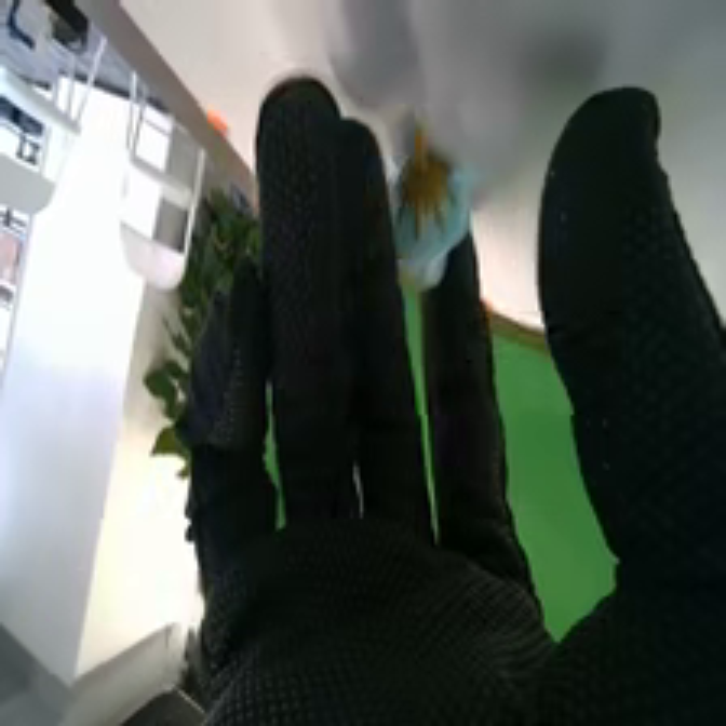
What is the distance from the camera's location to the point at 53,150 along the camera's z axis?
2.58 metres

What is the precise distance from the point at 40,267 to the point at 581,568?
3389 mm

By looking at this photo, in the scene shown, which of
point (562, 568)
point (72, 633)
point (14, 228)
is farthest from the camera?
point (14, 228)

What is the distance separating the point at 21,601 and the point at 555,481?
3.34m

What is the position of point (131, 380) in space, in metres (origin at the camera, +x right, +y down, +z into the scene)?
(-1.593, 0.078, 2.462)

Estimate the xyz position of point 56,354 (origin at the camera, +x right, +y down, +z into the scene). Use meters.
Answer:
(-2.166, -0.021, 2.536)

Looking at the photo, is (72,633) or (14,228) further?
(14,228)

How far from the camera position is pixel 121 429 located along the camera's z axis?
2.45 meters

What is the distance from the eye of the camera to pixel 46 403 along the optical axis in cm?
253.3

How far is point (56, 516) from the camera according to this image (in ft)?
8.14

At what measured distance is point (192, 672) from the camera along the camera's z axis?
345.1cm

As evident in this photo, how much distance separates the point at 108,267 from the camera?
2.50 m

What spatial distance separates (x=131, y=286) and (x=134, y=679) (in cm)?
173.4

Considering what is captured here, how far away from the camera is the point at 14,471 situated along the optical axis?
8.373 feet

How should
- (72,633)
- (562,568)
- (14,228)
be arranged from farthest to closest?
(14,228) → (72,633) → (562,568)

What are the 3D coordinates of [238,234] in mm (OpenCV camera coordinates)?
(-909, -500, 2590)

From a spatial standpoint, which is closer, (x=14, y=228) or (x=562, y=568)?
(x=562, y=568)

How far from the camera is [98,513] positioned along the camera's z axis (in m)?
2.43

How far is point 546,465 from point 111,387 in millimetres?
2649

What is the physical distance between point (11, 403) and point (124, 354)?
0.92 metres

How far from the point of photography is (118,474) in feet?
8.13

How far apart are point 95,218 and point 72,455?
93.0 centimetres
